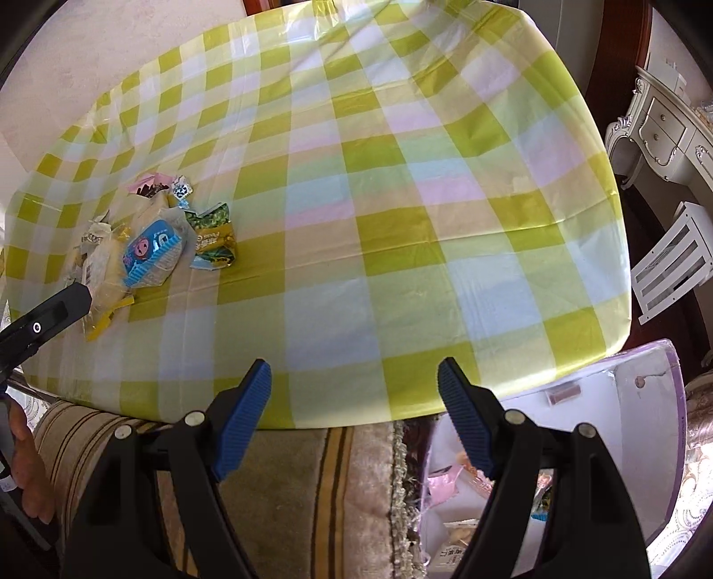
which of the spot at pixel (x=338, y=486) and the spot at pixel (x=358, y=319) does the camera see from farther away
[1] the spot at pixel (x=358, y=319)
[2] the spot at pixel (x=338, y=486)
1
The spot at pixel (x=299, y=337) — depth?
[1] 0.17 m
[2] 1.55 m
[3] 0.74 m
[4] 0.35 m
1
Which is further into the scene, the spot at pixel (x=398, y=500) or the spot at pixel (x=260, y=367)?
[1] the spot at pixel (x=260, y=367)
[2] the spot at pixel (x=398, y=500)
2
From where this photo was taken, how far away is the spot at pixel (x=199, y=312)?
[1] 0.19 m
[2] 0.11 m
1
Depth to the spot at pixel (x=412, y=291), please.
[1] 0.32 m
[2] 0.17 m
2
